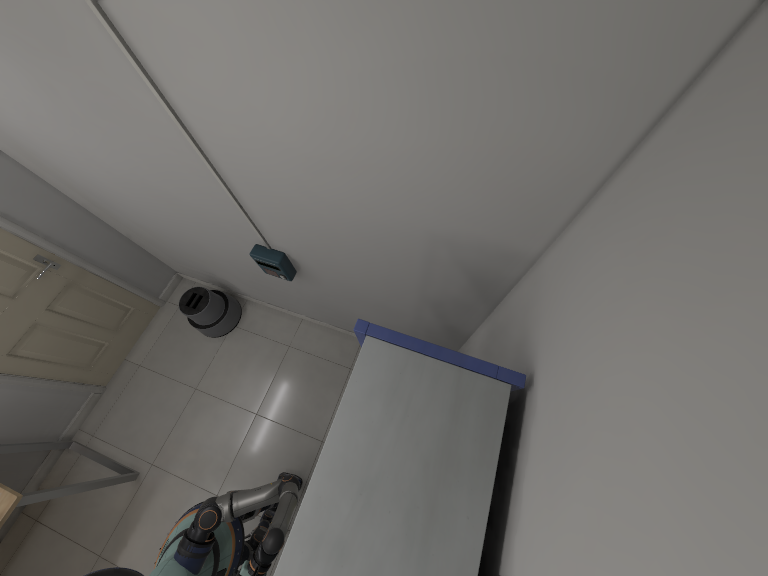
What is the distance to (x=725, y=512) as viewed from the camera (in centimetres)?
23.1

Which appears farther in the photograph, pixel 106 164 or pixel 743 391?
pixel 106 164

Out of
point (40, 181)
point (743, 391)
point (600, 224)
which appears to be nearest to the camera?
point (743, 391)

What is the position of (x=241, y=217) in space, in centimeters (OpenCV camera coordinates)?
(-64.2, -31.8, 134.9)

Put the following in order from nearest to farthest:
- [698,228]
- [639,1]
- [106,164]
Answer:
[698,228] < [639,1] < [106,164]

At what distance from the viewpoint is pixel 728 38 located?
38.2cm

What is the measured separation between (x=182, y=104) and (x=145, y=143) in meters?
0.39

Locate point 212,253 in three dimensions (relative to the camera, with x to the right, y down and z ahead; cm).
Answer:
(-114.5, -23.0, 199.8)

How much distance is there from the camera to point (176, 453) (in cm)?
239.0

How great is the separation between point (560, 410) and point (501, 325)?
59.4 centimetres

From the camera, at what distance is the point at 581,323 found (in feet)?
1.75

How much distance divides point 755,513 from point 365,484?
20.65 inches

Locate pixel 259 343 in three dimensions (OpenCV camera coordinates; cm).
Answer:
(-113.8, 50.7, 273.7)

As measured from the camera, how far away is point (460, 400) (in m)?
0.64

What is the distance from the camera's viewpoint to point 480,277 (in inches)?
43.37

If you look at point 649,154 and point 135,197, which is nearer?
point 649,154

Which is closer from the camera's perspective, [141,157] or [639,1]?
[639,1]

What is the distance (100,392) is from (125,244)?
1.31 meters

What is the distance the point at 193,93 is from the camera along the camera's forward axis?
78.2 cm

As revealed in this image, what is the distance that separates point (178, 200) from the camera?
4.664ft

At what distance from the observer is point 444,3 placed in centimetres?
44.8

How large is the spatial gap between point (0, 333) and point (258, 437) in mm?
1746

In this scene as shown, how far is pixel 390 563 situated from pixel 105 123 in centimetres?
154.5
